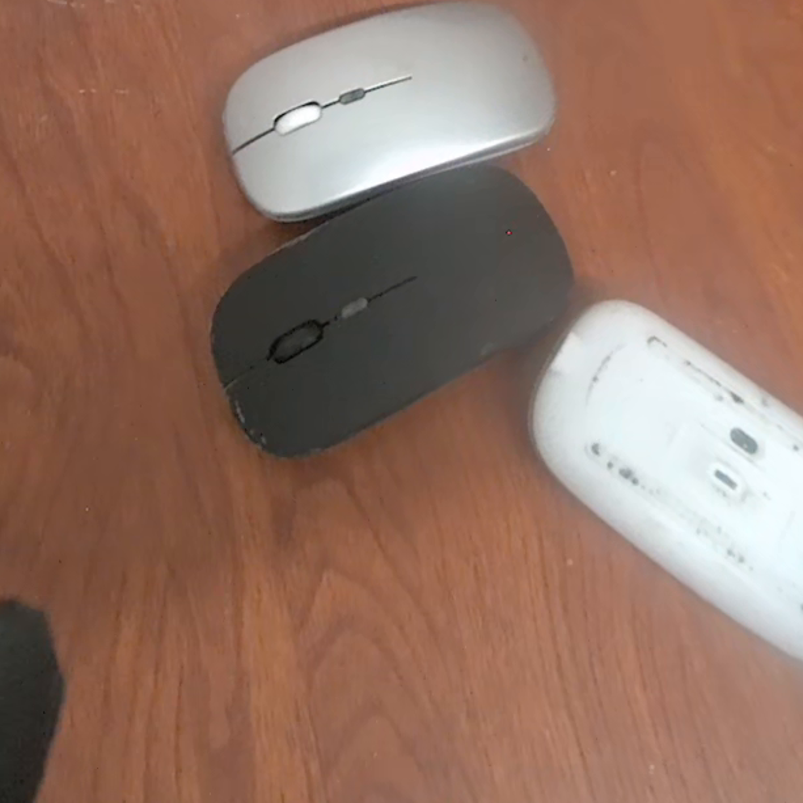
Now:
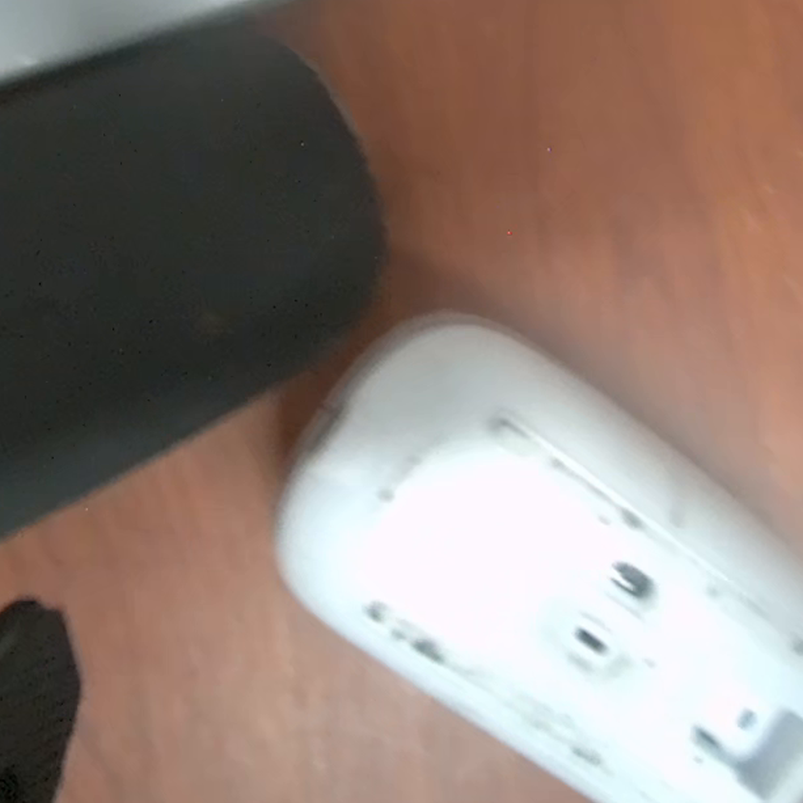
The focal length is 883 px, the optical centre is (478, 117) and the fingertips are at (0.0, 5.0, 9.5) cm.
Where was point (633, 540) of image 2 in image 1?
[740, 413]
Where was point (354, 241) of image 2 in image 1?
[557, 264]
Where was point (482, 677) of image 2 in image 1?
[663, 495]
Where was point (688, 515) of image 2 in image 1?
[771, 405]
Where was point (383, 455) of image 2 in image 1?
[589, 355]
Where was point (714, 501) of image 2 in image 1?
[787, 407]
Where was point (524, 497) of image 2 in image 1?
[671, 383]
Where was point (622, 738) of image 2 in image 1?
[757, 546]
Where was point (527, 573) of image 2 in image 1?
[679, 431]
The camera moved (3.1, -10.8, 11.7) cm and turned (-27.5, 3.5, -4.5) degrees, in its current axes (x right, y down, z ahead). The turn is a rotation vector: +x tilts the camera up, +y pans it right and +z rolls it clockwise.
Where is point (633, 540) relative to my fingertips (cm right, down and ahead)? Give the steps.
In image 1: (740, 413)
Lens distortion: small
With the camera's turn undone = (740, 413) rotated by (27.5, -3.5, 4.5) degrees = (665, -7)
Disparity in y = -7 - 540 = -547 px
Pixels from centre = -7 - 117 = -124 px
Depth = (focal length * move down - pixels from centre * move ahead) / disparity = (883 * (-10.8) - (-124) * 11.7) / (-547) = (-9536.4 - (-1450.8)) / (-547) = -8085.6 / (-547) = 14.8 cm
Right of the camera ≈ 2.6 cm
Down from the camera ≈ 6.6 cm
Offset = (right, down, depth) - fingertips = (2.6, 6.6, 14.8) - (0.0, 5.0, 9.5) = (2.6, 1.6, 5.3) cm
Would closing now pinch that exact spot? no
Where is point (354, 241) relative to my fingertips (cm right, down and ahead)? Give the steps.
In image 1: (557, 264)
Lens distortion: small
With the camera's turn undone = (557, 264) rotated by (27.5, -3.5, 4.5) degrees = (509, -166)
Disparity in y = -166 - 241 = -407 px
Pixels from centre = -166 - 117 = -283 px
Depth = (focal length * move down - pixels from centre * move ahead) / disparity = (883 * (-10.8) - (-283) * 11.7) / (-407) = (-9536.4 - (-3311.1)) / (-407) = -6225.3 / (-407) = 15.3 cm
Right of the camera ≈ -2.2 cm
Down from the camera ≈ 2.0 cm
Offset = (right, down, depth) - fingertips = (-2.2, 2.0, 15.3) - (0.0, 5.0, 9.5) = (-2.2, -3.0, 5.8) cm
Would closing now pinch that exact spot? no
